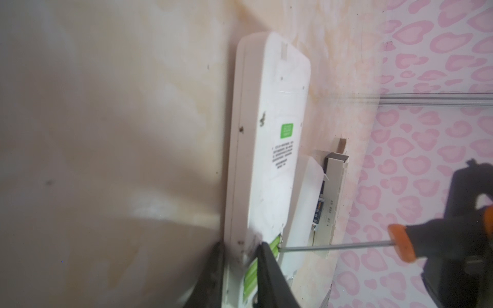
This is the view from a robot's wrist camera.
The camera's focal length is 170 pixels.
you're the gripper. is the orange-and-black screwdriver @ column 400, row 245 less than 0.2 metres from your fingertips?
Yes.
